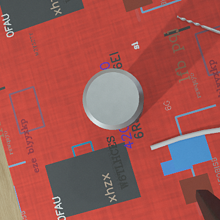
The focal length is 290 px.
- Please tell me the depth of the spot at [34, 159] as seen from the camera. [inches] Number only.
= 15.2
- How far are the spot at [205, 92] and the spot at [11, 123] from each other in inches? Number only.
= 10.3
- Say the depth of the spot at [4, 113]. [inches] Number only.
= 15.5
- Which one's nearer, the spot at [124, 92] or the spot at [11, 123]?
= spot at [124, 92]
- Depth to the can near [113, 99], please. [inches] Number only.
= 9.5
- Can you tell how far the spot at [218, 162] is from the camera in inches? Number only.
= 14.2
